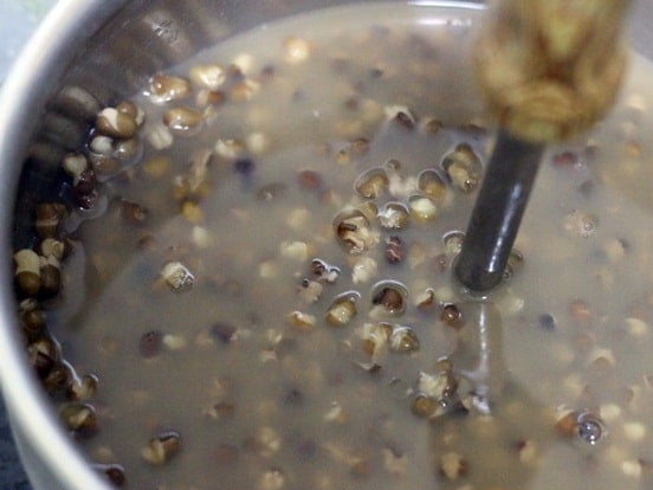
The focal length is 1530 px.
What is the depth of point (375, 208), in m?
0.359
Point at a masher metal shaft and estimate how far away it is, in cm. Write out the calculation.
Location: (498, 212)
Edges: (472, 290), (522, 140)
Size in pixels = √((522 - 472)² + (290 - 140)²) = 158 px
Physical size ≈ 3.2 cm
Depth = focal length · physical size / size in pixels = 1530 · 3.2 / 158 = 31.0 cm
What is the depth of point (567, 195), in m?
0.369
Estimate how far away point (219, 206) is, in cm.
36.1
